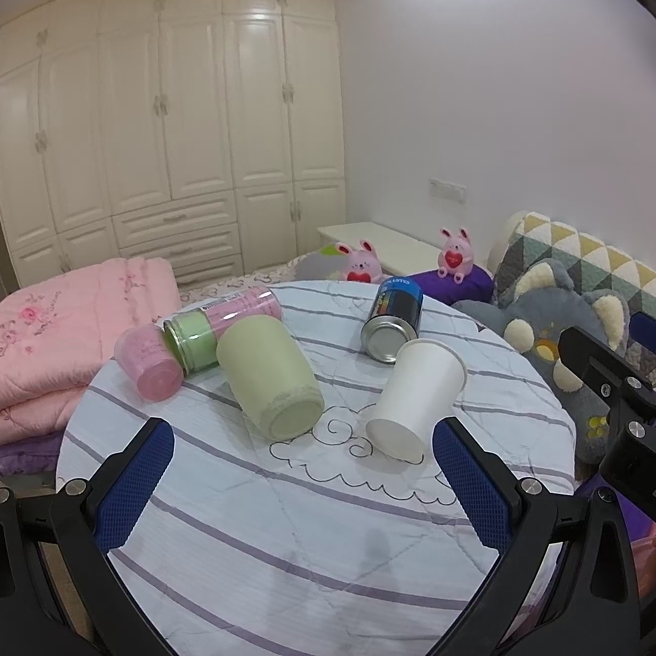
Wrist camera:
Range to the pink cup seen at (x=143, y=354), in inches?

11.4 inches.

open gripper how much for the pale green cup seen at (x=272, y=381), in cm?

7.0 centimeters.

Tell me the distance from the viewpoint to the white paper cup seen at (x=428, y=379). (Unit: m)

0.231 meters.

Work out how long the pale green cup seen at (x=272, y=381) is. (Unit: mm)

118 millimeters.

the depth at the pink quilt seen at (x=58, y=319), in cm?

81.6 centimeters.

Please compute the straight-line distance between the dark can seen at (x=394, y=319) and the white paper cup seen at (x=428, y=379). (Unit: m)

0.100 meters.

